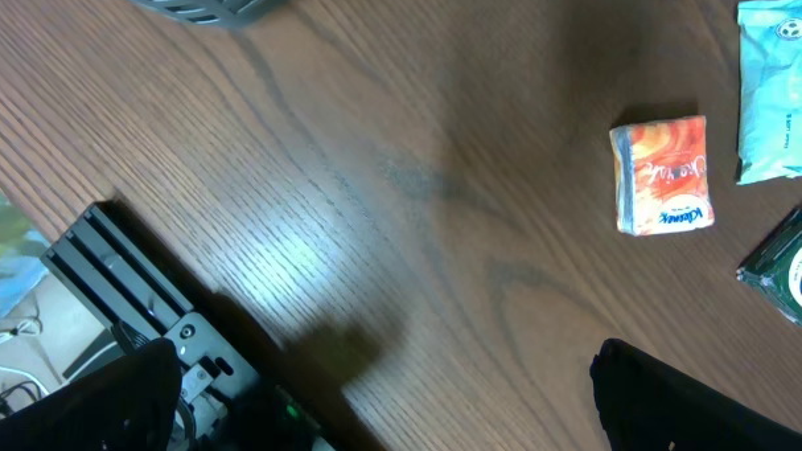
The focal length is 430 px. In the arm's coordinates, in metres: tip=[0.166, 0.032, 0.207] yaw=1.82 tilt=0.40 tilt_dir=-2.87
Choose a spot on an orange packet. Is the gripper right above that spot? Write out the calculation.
Orange packet: at (659, 148)
Where the gripper would land: (385, 244)
Offset right in the picture ≈ 0.174 m
Offset up in the picture ≈ 0.067 m
Picture right, in the arm's axes = (cos(yaw), sin(yaw)) = (cos(1.82), sin(1.82)) = (-0.247, 0.969)
Picture up, in the arm's axes = (-sin(yaw), cos(yaw)) = (-0.969, -0.247)
Move = offset right × picture right + offset up × picture up = 0.174 × (-0.247, 0.969) + 0.067 × (-0.969, -0.247) = (-0.108, 0.152) m
Goal = tip + move = (0.166, 0.032) + (-0.108, 0.152) = (0.058, 0.184) m
Distance to move = √((-0.108)² + 0.152²) = 0.186 m
Lined up (within 0.02 m)? 0.186 ≥ 0.02, so no
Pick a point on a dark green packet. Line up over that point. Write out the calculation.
Dark green packet: at (770, 267)
Where the gripper would land: (385, 244)
Offset right in the picture ≈ 0.260 m
Offset up in the picture ≈ -0.011 m
Picture right, in the arm's axes = (cos(yaw), sin(yaw)) = (cos(1.82), sin(1.82)) = (-0.247, 0.969)
Picture up, in the arm's axes = (-sin(yaw), cos(yaw)) = (-0.969, -0.247)
Move = offset right × picture right + offset up × picture up = 0.260 × (-0.247, 0.969) + (-0.011) × (-0.969, -0.247) = (-0.054, 0.255) m
Goal = tip + move = (0.166, 0.032) + (-0.054, 0.255) = (0.112, 0.287) m
Distance to move = √((-0.054)² + 0.255²) = 0.261 m
Lined up before moving (within 0.02 m)? 0.261 ≥ 0.02, so no
